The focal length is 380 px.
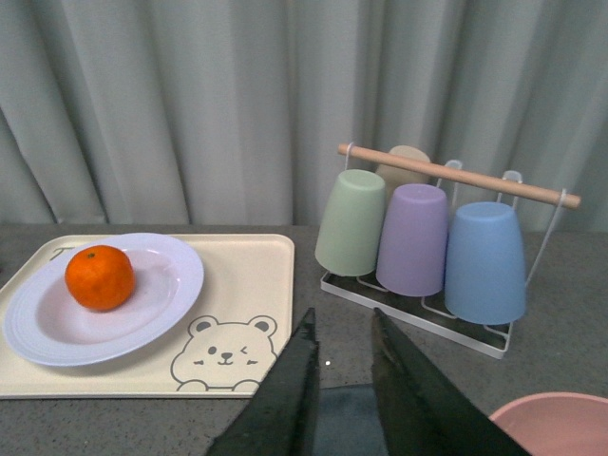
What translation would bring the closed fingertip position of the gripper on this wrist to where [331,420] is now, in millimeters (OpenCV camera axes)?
(16, 150, 245)

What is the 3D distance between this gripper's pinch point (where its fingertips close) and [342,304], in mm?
392

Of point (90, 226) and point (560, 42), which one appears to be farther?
point (90, 226)

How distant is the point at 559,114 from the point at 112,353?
66.2cm

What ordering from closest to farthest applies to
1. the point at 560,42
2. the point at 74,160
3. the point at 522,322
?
the point at 522,322 < the point at 560,42 < the point at 74,160

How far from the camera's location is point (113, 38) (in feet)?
1.51

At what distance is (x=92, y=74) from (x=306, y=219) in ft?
1.23

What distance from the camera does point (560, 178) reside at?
1.902ft

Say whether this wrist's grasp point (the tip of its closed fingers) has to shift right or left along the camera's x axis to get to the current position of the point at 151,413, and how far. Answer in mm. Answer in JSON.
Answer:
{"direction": "left", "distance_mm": 156}

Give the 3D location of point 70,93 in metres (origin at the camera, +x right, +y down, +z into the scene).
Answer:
(-0.334, -0.199, 0.535)

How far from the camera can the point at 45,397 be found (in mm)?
370

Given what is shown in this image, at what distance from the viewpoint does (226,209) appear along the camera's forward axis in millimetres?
627

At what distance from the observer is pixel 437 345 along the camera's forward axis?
430 mm

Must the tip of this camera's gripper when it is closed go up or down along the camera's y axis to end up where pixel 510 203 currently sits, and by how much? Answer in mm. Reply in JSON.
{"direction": "up", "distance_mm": 56}

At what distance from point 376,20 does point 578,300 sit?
0.45m

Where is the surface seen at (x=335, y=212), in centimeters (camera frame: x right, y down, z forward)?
(3.4, -2.2, 41.7)

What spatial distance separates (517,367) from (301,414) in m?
0.42

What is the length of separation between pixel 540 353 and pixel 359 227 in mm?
249

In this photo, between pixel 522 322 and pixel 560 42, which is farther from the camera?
pixel 560 42

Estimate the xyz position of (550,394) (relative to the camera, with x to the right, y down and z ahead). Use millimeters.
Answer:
(172, 113, 262)

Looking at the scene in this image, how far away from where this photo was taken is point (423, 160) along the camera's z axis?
0.47 m

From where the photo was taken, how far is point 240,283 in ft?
1.69

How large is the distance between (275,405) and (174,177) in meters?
0.58

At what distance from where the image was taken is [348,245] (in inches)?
16.59

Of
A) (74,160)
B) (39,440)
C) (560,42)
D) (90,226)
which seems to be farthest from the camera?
(90,226)

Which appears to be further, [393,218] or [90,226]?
[90,226]

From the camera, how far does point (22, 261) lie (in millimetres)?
564
